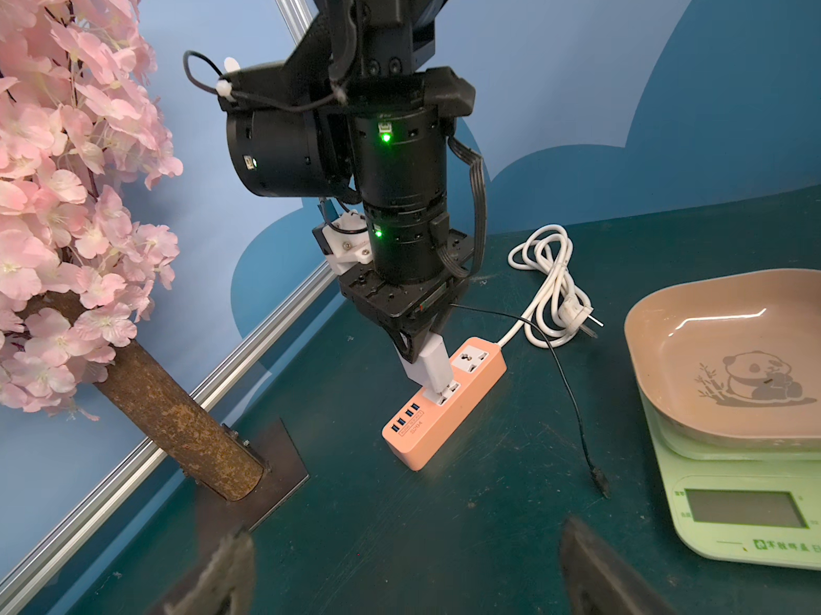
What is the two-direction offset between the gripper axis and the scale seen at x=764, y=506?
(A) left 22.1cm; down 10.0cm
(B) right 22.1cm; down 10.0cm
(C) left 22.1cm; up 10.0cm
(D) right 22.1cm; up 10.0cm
B

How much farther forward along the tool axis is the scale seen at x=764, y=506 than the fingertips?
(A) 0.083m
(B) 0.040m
A

